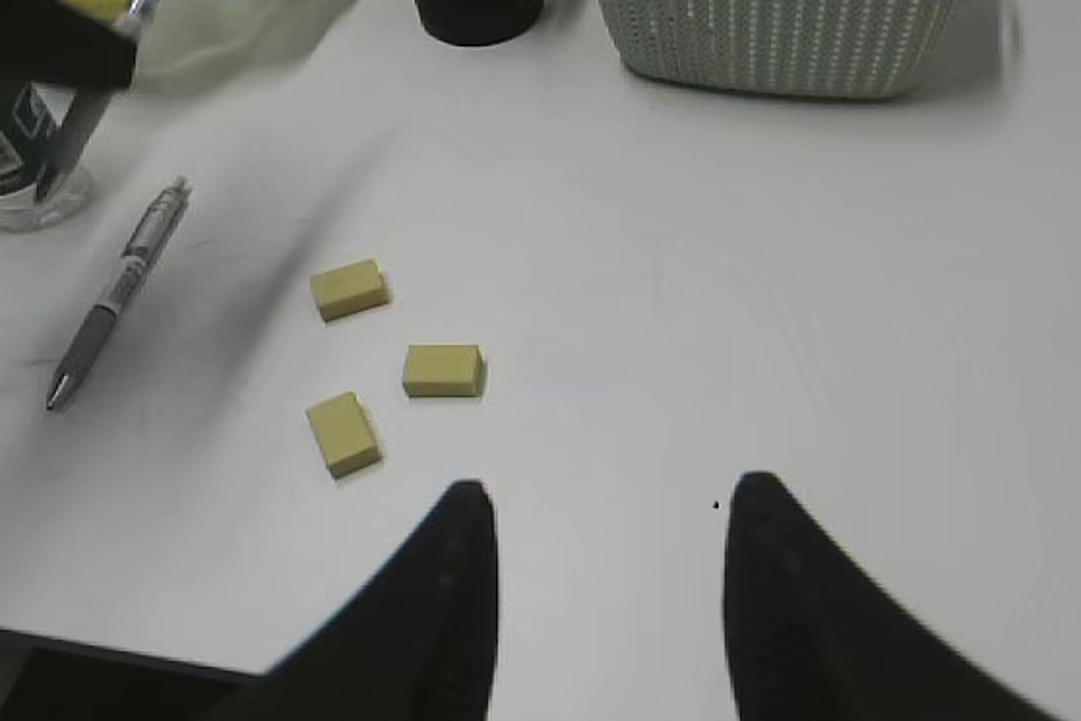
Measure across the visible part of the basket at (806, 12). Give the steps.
Physical size ≈ 17.2 cm
Opposite edges: (603, 12), (952, 12)
Size in the image = 952 - 603 = 349 px
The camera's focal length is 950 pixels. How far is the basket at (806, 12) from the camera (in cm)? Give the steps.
Distance = focal length * physical size / size in the image = 950 * 17.2 / 349 = 46.8 cm
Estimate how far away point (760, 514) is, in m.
0.106
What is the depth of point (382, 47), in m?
0.559
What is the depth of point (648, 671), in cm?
32.9
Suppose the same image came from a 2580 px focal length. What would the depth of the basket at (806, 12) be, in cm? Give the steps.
Distance = focal length * physical size / size in the image = 2580 * 17.2 / 349 = 127.2 cm
